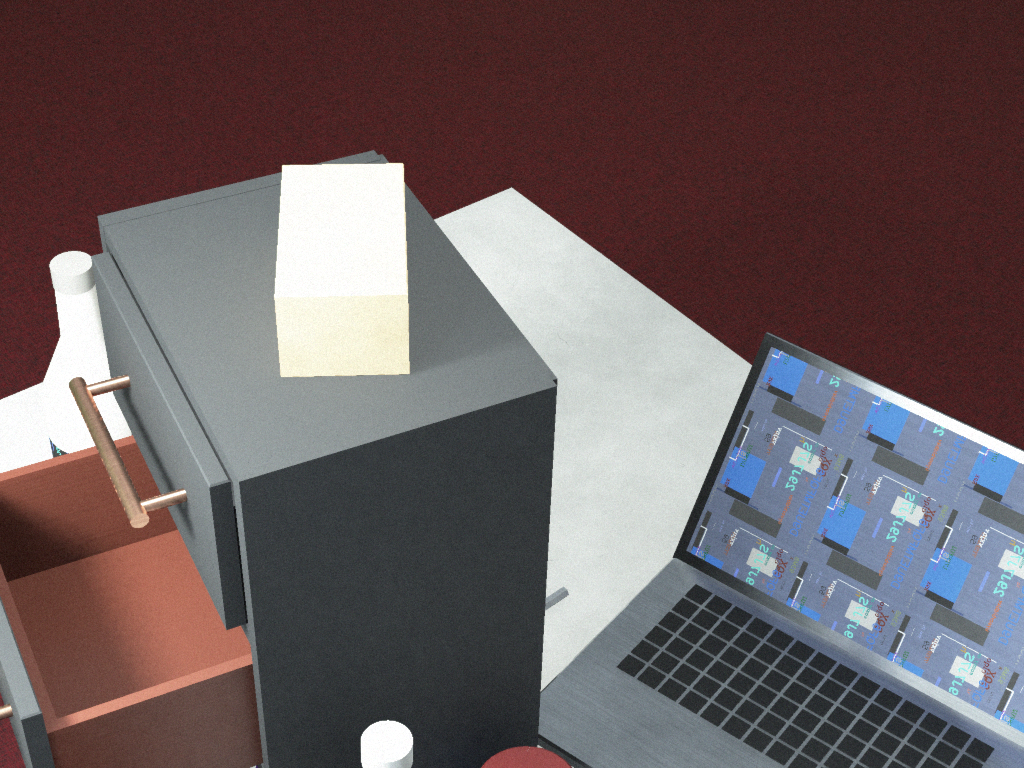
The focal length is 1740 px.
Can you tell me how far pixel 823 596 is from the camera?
1365mm

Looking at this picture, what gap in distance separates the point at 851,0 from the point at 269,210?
9.128 ft

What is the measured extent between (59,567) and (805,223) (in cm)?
203.0

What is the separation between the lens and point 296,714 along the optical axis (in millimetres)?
1053

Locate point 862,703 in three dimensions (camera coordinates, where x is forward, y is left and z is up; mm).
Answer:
(1316, -265, -241)

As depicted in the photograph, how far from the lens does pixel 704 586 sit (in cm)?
140.5

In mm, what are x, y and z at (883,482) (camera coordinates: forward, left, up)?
(1340, -286, -76)

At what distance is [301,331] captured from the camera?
961 mm

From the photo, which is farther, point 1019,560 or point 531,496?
point 1019,560

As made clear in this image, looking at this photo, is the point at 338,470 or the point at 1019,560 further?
the point at 1019,560

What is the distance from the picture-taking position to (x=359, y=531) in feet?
3.22

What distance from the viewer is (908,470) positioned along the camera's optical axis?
1.33 meters

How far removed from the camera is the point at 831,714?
130.7 cm

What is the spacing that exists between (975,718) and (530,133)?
207.5cm

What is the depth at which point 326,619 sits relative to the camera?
101.3 centimetres

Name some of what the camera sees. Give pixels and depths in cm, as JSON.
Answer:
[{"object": "box", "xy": [342, 271], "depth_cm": 96.3}]

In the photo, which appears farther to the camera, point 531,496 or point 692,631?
point 692,631

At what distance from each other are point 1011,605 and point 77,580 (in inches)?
26.68
